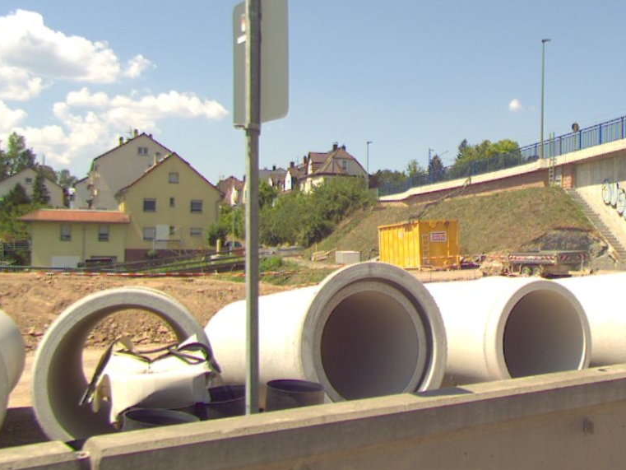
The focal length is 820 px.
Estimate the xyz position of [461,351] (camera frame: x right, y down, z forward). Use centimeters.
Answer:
(131, 98, 706)

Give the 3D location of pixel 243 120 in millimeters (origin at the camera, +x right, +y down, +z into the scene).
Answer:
(-263, -430, 3256)

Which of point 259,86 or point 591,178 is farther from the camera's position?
point 591,178

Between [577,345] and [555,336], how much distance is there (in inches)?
12.1

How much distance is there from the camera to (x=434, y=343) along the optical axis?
22.0ft

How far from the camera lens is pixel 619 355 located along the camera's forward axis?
23.2ft

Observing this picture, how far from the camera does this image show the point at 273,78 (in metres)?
3.25

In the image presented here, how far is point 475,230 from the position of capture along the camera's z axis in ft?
164

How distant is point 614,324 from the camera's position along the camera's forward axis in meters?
7.04

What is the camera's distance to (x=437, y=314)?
295 inches

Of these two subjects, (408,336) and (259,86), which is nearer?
(259,86)

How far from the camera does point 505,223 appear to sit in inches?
1878

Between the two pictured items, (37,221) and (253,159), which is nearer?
(253,159)

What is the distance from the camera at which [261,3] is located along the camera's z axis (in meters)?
3.29

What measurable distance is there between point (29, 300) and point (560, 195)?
126 feet

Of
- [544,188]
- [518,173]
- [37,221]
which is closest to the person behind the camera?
[544,188]

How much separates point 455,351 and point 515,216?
42008 mm

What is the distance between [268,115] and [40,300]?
13.6 meters

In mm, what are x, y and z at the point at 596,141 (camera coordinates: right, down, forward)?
(17506, -5556, 48406)

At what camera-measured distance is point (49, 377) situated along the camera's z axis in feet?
36.7

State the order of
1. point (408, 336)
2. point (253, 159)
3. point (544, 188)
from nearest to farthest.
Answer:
point (253, 159), point (408, 336), point (544, 188)

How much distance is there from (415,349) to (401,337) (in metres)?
0.23

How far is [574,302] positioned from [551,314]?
0.44 metres
